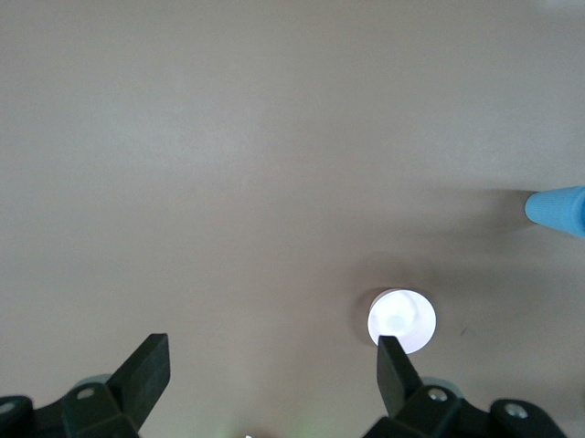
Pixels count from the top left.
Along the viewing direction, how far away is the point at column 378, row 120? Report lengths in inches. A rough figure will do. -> ~24 in
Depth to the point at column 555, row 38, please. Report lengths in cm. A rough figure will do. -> ~59 cm
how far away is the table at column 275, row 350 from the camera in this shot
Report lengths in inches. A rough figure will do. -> ~26 in
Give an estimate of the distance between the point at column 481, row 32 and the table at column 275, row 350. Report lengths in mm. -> ~668 mm
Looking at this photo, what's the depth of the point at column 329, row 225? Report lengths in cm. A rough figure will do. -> ~64 cm
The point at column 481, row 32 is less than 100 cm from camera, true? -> yes
